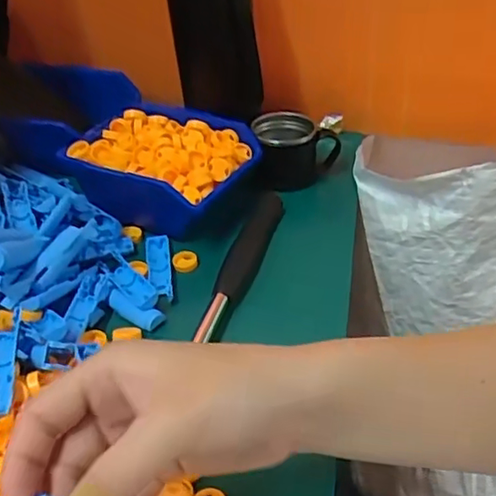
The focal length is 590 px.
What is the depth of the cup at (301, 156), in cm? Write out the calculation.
Edges: (257, 142), (341, 142)
Actual span ≈ 7.9 cm
Span in pixels = 341 - 257 = 84 px
Distance = focal length * actual span / span in pixels = 590 * 7.9 / 84 = 55.5 cm
